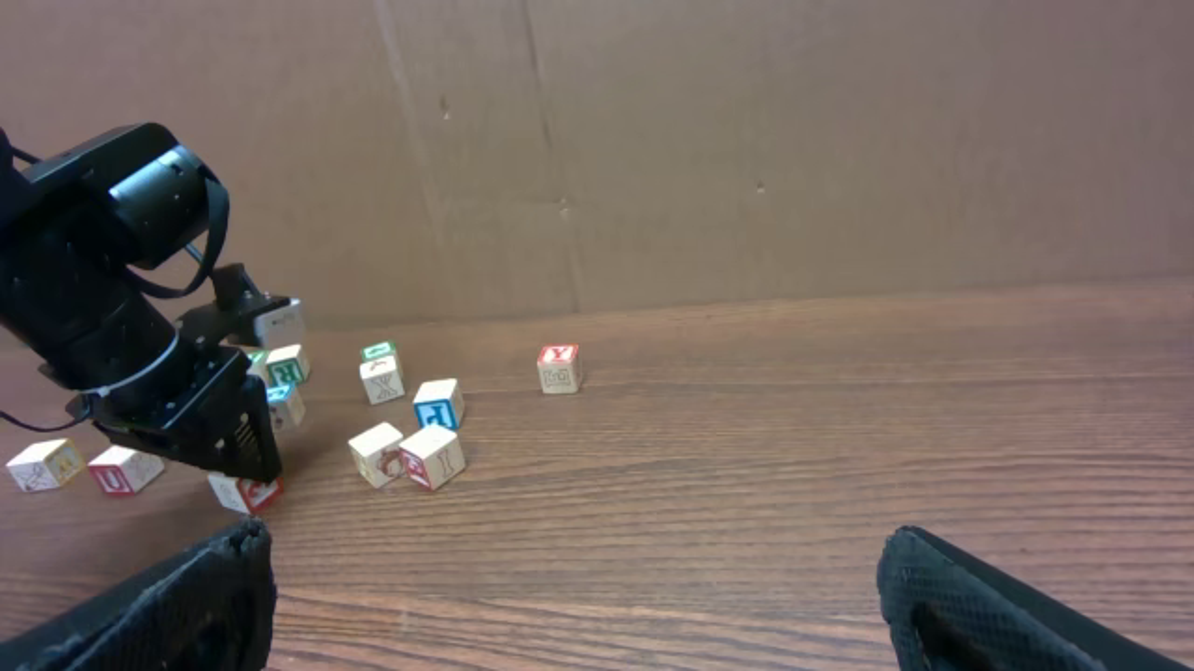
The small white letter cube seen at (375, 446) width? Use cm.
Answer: 3.2 cm.
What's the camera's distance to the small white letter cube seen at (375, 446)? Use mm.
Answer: 425 mm.
